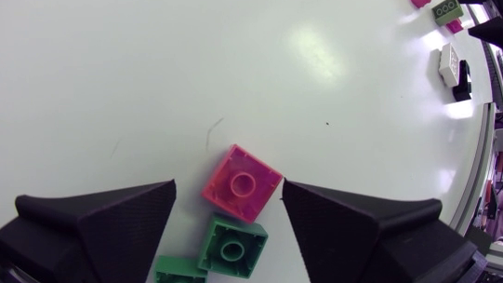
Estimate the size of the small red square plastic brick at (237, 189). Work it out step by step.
Actual size ≈ 3.2 cm
Edges: (224, 210), (258, 159)
Size in the image = √((258 − 224)² + (210 − 159)²) = 61 px
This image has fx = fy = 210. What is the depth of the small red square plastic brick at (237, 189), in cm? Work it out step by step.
Depth = focal length × actual size / size in the image = 210 × 3.2 / 61 = 11.0 cm
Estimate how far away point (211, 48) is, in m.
0.133
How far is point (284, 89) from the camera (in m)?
0.136
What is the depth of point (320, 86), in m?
0.139
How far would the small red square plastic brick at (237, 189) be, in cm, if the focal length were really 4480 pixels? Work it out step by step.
Depth = focal length × actual size / size in the image = 4480 × 3.2 / 61 = 235.0 cm
